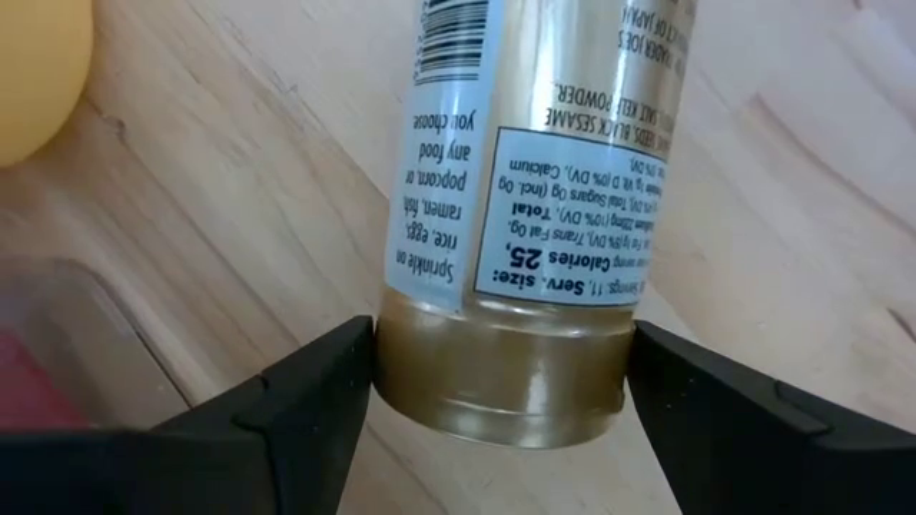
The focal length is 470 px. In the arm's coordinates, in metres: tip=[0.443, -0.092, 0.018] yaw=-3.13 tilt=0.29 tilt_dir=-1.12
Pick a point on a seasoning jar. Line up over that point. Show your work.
Seasoning jar: at (523, 215)
Where the gripper would land: (503, 338)
Gap right in the image ≈ 0.003 m
Gap up in the image ≈ 0.029 m
Image right, in the arm's axes = (cos(yaw), sin(yaw)) = (cos(-3.13), sin(-3.13)) = (-1.000, -0.012)
Image up, in the arm's axes = (-sin(yaw), cos(yaw)) = (0.012, -1.000)
Move = gap right × image right + gap up × image up = 0.003 × (-1.000, -0.012) + 0.029 × (0.012, -1.000) = (-0.003, -0.029) m
New position = tip + move = (0.443, -0.092) + (-0.003, -0.029) = (0.440, -0.121) m
Distance to move = √((-0.003)² + (-0.029)²) = 0.029 m
Lined up already (within 0.02 m)? 0.029 ≥ 0.02, so no
